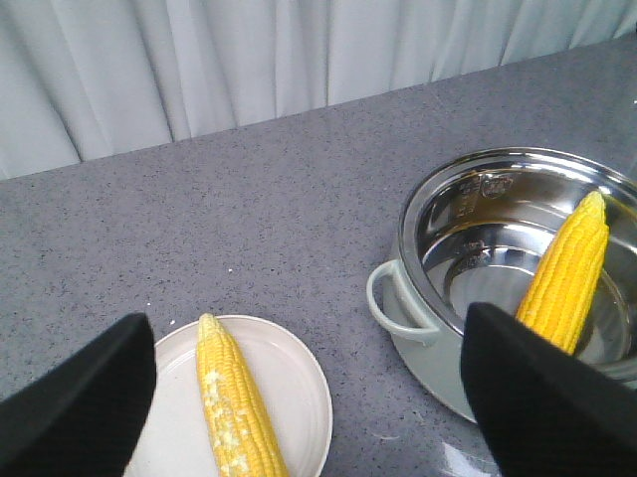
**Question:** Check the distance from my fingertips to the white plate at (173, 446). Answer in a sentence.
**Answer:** The separation between the fingertips and the white plate at (173, 446) measures 0.370 metres.

